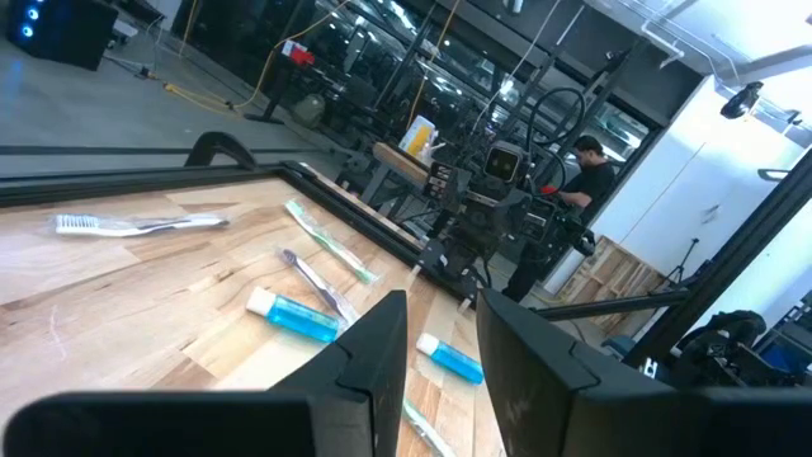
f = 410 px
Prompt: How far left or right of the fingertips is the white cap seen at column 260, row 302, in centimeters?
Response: 15.2 centimeters left

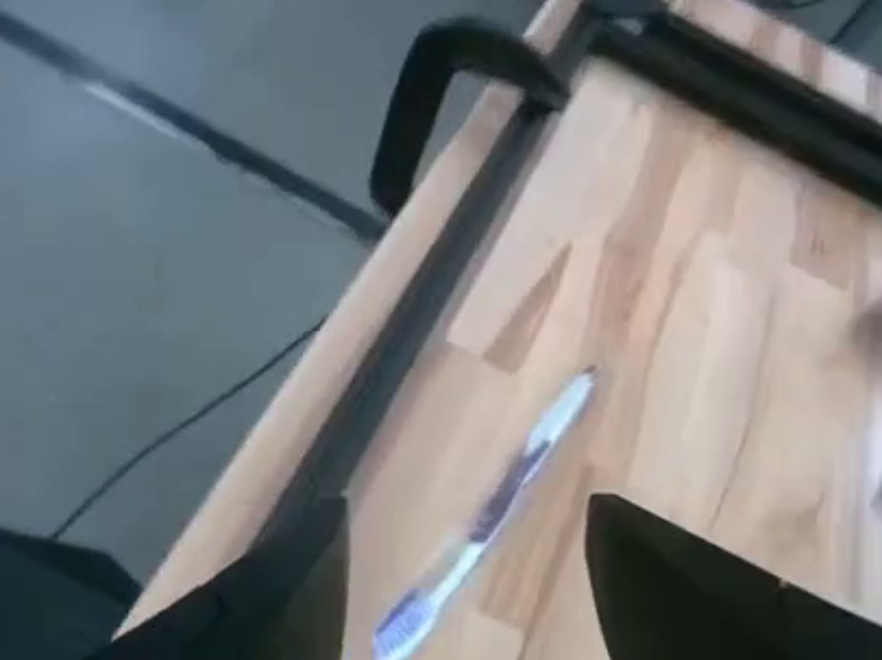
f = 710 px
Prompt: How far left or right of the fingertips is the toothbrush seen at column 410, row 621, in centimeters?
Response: 1.1 centimeters left

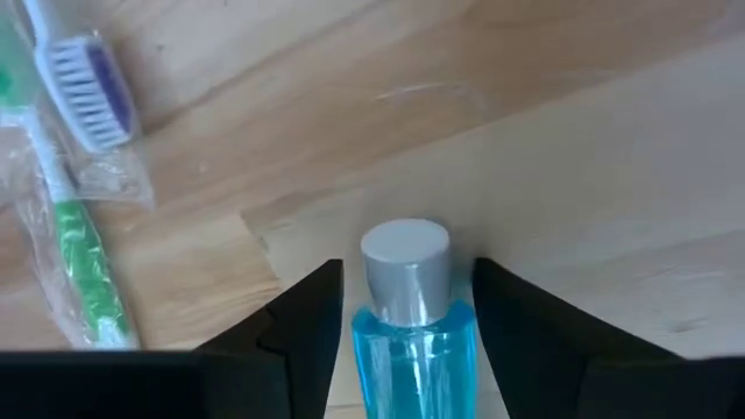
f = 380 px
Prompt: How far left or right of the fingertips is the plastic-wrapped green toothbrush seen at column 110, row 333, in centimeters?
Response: 11.7 centimeters left

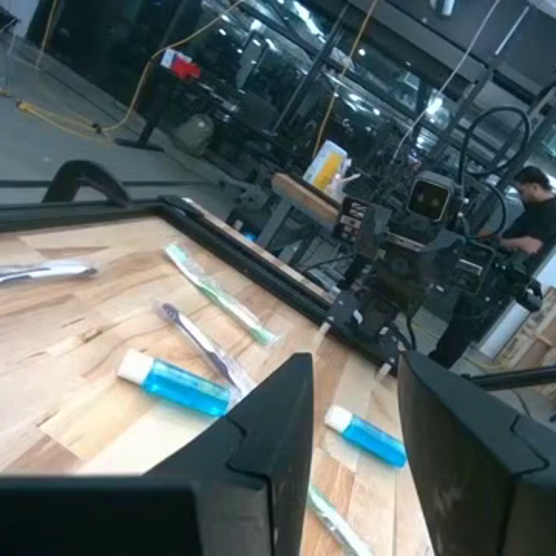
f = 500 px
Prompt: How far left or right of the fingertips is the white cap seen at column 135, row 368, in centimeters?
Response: 15.2 centimeters left

